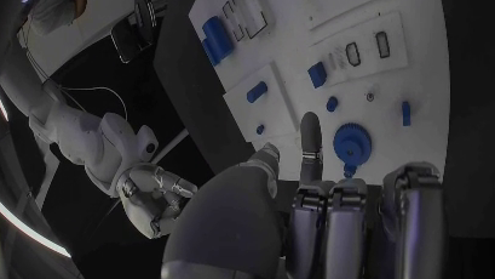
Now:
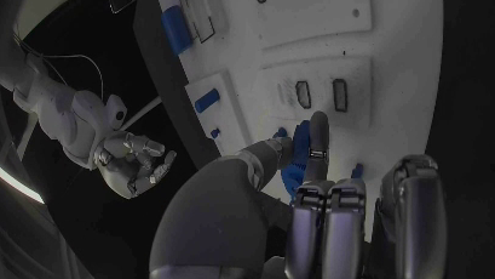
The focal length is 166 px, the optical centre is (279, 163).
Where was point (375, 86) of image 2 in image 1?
[405, 31]
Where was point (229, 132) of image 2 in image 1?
[276, 122]
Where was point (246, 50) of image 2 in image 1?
[294, 36]
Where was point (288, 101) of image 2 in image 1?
[340, 65]
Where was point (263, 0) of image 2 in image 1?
out of view
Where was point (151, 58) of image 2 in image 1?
[177, 88]
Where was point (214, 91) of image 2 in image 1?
[261, 84]
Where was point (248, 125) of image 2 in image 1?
[297, 109]
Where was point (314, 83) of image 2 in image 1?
[361, 41]
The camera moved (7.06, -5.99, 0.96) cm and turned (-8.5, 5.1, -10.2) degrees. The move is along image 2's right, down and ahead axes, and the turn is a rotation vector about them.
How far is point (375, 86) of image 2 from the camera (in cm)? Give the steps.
Match in image 1: (405, 31)
Lens distortion: too large to triangulate
Depth ≈ 11.5 cm
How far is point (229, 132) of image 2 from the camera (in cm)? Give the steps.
Match in image 1: (276, 122)
Lens distortion: too large to triangulate
Depth ≈ 27.4 cm
